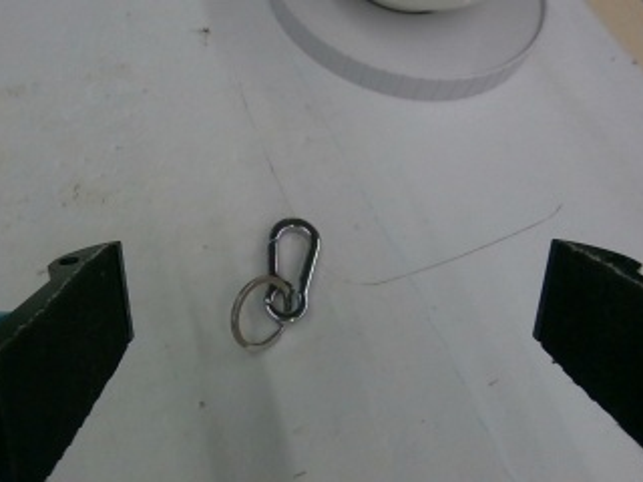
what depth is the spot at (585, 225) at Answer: Around 22.9 cm.
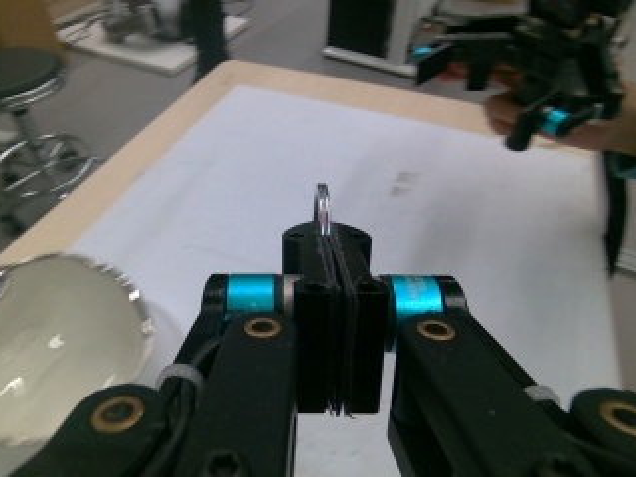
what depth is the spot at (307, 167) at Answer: Around 53.0 cm.
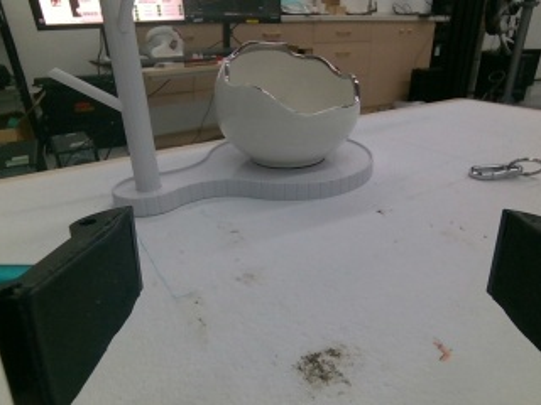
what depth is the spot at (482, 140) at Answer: Around 45.6 cm.
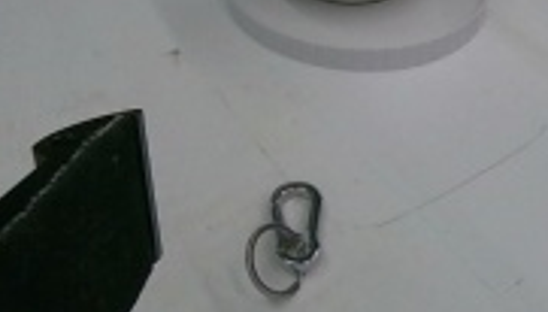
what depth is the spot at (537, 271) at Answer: Around 27.0 cm.
